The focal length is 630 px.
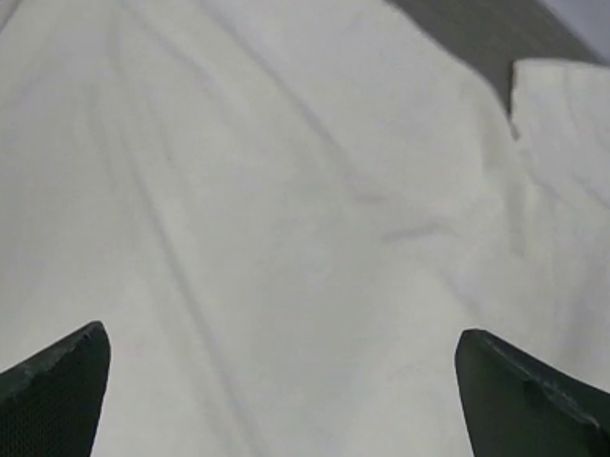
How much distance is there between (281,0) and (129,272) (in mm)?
217

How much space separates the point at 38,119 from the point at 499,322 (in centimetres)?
38.1

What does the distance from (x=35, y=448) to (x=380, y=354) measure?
37.8cm

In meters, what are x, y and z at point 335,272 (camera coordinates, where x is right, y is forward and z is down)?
(0.022, 0.450, 0.032)

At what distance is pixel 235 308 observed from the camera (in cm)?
41.4

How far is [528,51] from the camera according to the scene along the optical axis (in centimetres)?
55.3

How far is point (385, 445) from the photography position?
459mm

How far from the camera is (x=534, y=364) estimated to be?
11.8cm

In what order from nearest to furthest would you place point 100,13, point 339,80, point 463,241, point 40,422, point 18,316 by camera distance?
point 40,422, point 18,316, point 100,13, point 339,80, point 463,241

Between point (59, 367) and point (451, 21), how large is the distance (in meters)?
0.474

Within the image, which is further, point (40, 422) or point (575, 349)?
point (575, 349)

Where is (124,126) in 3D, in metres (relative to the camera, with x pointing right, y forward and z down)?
(-0.112, 0.390, -0.063)

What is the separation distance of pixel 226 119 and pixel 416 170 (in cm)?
15.7

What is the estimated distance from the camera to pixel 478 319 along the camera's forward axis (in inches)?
20.04

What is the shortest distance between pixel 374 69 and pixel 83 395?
0.394m

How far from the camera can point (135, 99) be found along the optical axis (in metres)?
0.395

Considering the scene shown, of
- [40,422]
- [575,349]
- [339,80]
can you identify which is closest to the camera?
[40,422]

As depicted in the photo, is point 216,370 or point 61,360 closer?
point 61,360

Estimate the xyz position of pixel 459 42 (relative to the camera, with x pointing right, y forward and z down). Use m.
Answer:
(0.127, 0.518, -0.152)

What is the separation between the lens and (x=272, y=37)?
44.1cm

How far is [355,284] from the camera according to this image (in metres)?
0.456

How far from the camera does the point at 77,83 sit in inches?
14.94

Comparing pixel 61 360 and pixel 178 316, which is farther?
pixel 178 316
